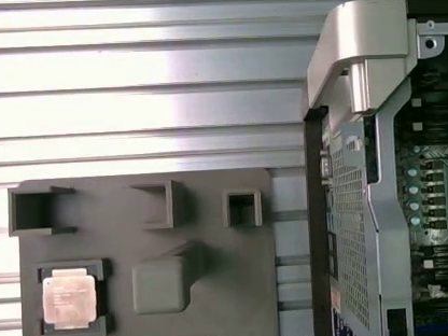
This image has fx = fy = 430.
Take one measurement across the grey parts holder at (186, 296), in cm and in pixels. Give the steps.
True size ~ 21.7 cm
Edges: (22, 303), (274, 288)
Size in pixels = sqrt((274 - 22)**2 + (303 - 288)**2) = 252 px
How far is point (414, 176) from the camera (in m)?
0.37
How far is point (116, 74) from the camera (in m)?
0.38
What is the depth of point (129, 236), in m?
0.37
